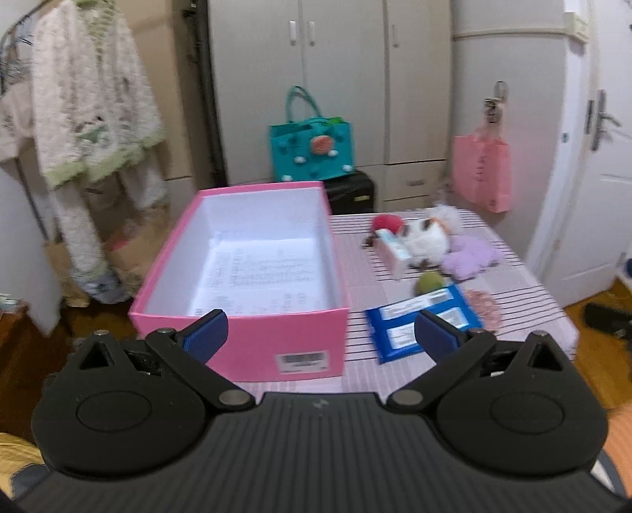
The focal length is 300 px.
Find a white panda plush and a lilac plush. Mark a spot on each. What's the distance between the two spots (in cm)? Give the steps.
White panda plush: at (424, 237), depth ≈ 41.8 cm
Lilac plush: at (470, 255), depth ≈ 41.7 cm
Gap in the image plane ≈ 8.4 cm
Depth gap = 41.8 - 41.7 = 0.1 cm
Total distance = √(gap in the image plane² + depth gap²) = √(8.4² + 0.1²) = 8.4 cm
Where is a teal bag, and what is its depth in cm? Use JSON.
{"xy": [315, 148], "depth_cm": 96.7}
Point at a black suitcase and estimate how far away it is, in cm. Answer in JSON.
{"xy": [352, 193], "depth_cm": 107.0}
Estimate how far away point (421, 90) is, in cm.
113.0
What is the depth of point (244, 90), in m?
0.973
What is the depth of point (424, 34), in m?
0.981
